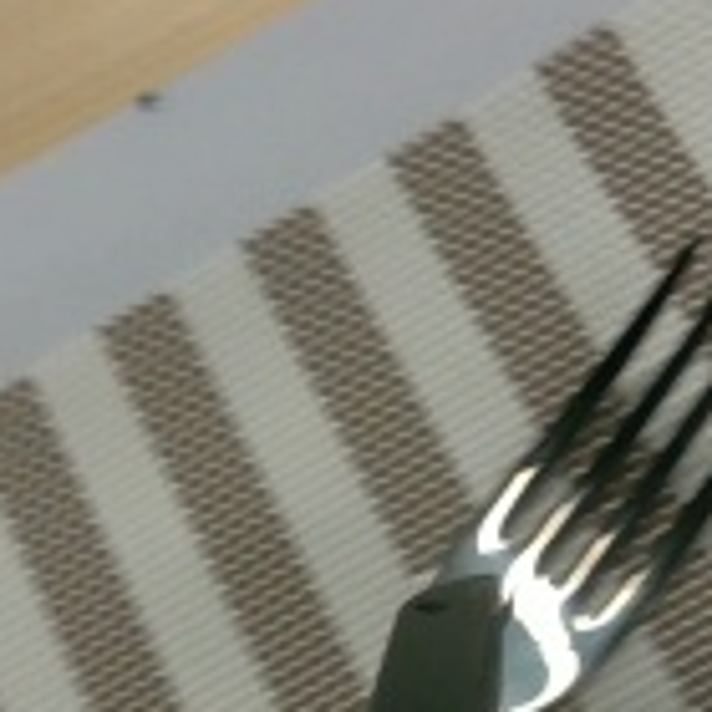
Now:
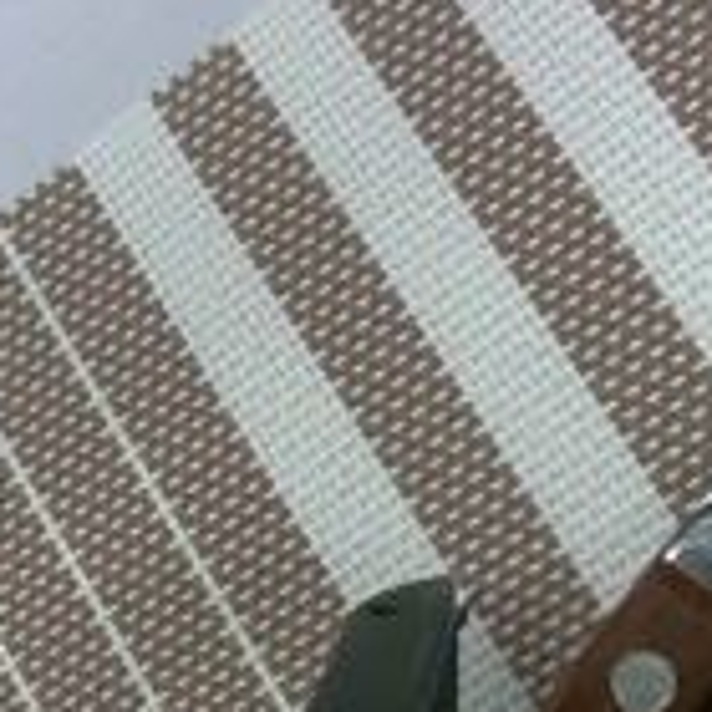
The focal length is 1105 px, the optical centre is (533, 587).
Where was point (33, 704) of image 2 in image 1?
out of view
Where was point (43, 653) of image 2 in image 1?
out of view
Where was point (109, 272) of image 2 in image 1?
out of view
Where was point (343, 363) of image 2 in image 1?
out of view
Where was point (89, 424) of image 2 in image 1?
out of view
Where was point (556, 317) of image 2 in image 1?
out of view
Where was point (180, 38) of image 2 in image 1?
out of view
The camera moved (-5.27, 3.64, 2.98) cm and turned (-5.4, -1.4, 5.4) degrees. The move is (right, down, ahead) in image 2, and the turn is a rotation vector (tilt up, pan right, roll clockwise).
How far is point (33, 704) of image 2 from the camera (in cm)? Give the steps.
Same point in image 1: out of view, so can't triangulate
Depth: about 12.5 cm
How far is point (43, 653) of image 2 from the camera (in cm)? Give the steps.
Same point in image 1: out of view, so can't triangulate
Depth: about 12.6 cm
